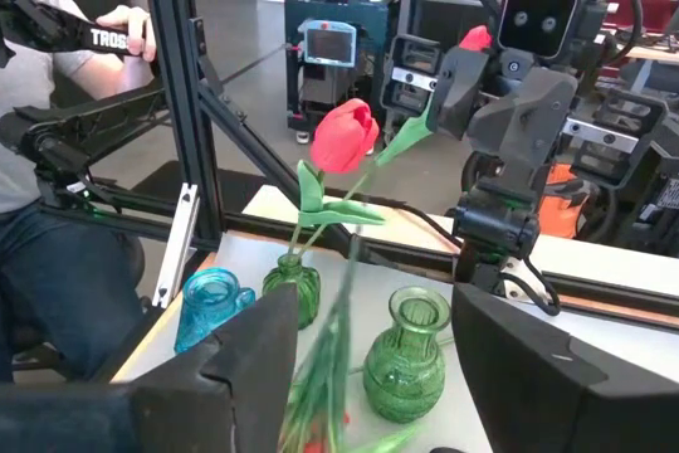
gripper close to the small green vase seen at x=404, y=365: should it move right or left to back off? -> left
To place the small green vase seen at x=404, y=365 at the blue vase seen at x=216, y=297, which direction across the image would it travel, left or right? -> left
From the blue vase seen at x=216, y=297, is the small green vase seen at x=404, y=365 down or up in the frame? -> down
